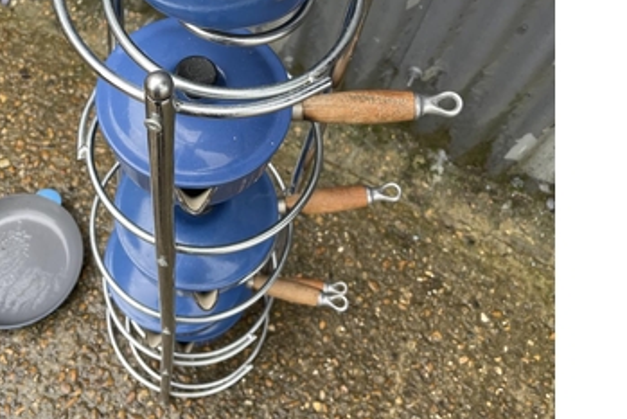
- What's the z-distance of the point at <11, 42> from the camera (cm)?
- About 161 cm.
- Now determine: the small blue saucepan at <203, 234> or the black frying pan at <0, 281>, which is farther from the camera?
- The black frying pan.
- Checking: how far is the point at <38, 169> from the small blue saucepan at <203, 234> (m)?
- About 0.51 m.
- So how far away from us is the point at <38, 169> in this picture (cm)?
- About 145 cm.
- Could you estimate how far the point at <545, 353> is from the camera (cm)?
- About 134 cm.
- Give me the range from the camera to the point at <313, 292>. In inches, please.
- About 45 in.
